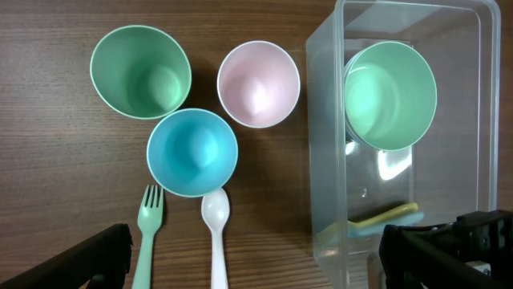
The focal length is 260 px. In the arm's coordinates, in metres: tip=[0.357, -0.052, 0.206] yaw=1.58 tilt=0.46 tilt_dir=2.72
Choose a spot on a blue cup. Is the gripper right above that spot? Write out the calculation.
Blue cup: pixel (193, 148)
Spot straight below the gripper: (224, 177)
Gap right in the picture ~ -0.029 m
Gap up in the picture ~ 0.021 m
Picture right, in the arm's axes = (cos(yaw), sin(yaw)) = (cos(1.58), sin(1.58)) = (-0.009, 1.000)
Picture up, in the arm's axes = (-sin(yaw), cos(yaw)) = (-1.000, -0.009)
Move = gap right * picture right + gap up * picture up = -0.029 * (-0.009, 1.000) + 0.021 * (-1.000, -0.009) = (-0.021, -0.029) m
Target = tip + move = (0.357, -0.052) + (-0.021, -0.029) = (0.336, -0.081) m
Distance to move = sqrt((-0.021)**2 + (-0.029)**2) = 0.036 m
Lined up (within 0.02 m)? 0.036 >= 0.02, so no
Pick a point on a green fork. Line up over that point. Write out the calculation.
Green fork: pixel (152, 204)
Spot straight below the gripper: (224, 177)
Gap right in the picture ~ -0.074 m
Gap up in the picture ~ -0.041 m
Picture right, in the arm's axes = (cos(yaw), sin(yaw)) = (cos(1.58), sin(1.58)) = (-0.009, 1.000)
Picture up, in the arm's axes = (-sin(yaw), cos(yaw)) = (-1.000, -0.009)
Move = gap right * picture right + gap up * picture up = -0.074 * (-0.009, 1.000) + (-0.041) * (-1.000, -0.009) = (0.042, -0.074) m
Target = tip + move = (0.357, -0.052) + (0.042, -0.074) = (0.399, -0.126) m
Distance to move = sqrt(0.042**2 + (-0.074)**2) = 0.085 m
Lined up to begin with (within 0.02 m)? 0.085 >= 0.02, so no
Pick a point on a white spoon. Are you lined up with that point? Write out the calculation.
White spoon: pixel (214, 204)
Spot straight below the gripper: (224, 177)
Gap right in the picture ~ -0.005 m
Gap up in the picture ~ -0.044 m
Picture right, in the arm's axes = (cos(yaw), sin(yaw)) = (cos(1.58), sin(1.58)) = (-0.009, 1.000)
Picture up, in the arm's axes = (-sin(yaw), cos(yaw)) = (-1.000, -0.009)
Move = gap right * picture right + gap up * picture up = -0.005 * (-0.009, 1.000) + (-0.044) * (-1.000, -0.009) = (0.044, -0.005) m
Target = tip + move = (0.357, -0.052) + (0.044, -0.005) = (0.401, -0.057) m
Distance to move = sqrt(0.044**2 + (-0.005)**2) = 0.044 m
Lined up (within 0.02 m)? 0.044 >= 0.02, so no
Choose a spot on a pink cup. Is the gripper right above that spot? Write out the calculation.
Pink cup: pixel (259, 83)
Spot straight below the gripper: (224, 177)
Gap right in the picture ~ 0.048 m
Gap up in the picture ~ 0.099 m
Picture right, in the arm's axes = (cos(yaw), sin(yaw)) = (cos(1.58), sin(1.58)) = (-0.009, 1.000)
Picture up, in the arm's axes = (-sin(yaw), cos(yaw)) = (-1.000, -0.009)
Move = gap right * picture right + gap up * picture up = 0.048 * (-0.009, 1.000) + 0.099 * (-1.000, -0.009) = (-0.099, 0.047) m
Target = tip + move = (0.357, -0.052) + (-0.099, 0.047) = (0.258, -0.005) m
Distance to move = sqrt((-0.099)**2 + 0.047**2) = 0.110 m
Lined up (within 0.02 m)? 0.110 >= 0.02, so no
